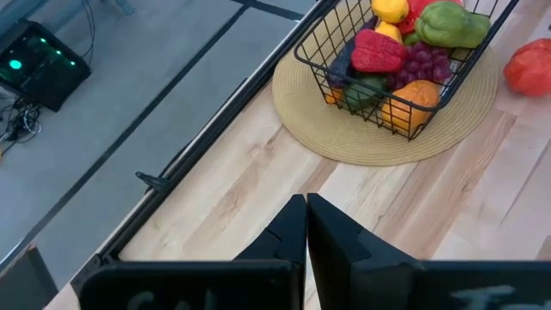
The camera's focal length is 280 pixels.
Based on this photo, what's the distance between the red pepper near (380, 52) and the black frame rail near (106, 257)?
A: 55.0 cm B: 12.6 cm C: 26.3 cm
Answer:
A
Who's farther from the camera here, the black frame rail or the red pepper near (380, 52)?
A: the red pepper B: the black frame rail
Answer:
B
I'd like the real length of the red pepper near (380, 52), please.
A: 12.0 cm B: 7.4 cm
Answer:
B
